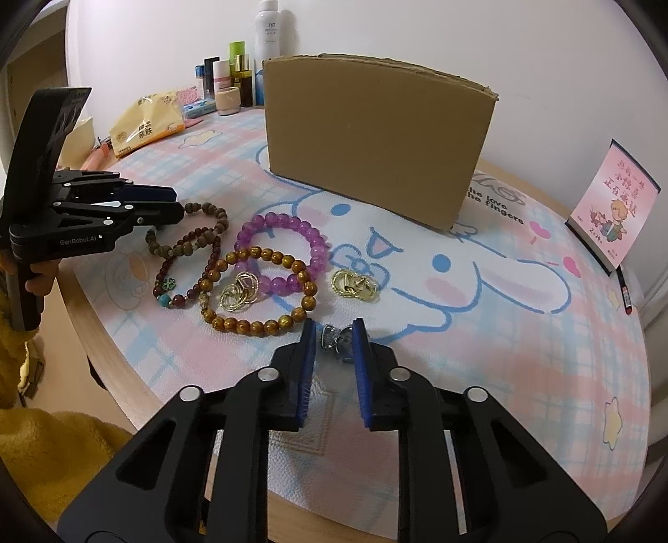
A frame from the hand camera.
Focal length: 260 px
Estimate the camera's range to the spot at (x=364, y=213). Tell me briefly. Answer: Depth: 20.3 centimetres.
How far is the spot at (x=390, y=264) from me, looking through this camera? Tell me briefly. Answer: 17.1 centimetres or so.
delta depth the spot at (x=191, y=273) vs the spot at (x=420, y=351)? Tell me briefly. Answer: About 2.1 centimetres further away.
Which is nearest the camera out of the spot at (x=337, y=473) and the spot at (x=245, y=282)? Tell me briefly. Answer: It looks like the spot at (x=337, y=473) is nearer.
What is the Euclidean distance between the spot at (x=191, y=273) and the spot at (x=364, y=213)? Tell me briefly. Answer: Estimated: 13.8 centimetres.
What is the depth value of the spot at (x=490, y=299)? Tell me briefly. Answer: It's about 15.8 centimetres away.
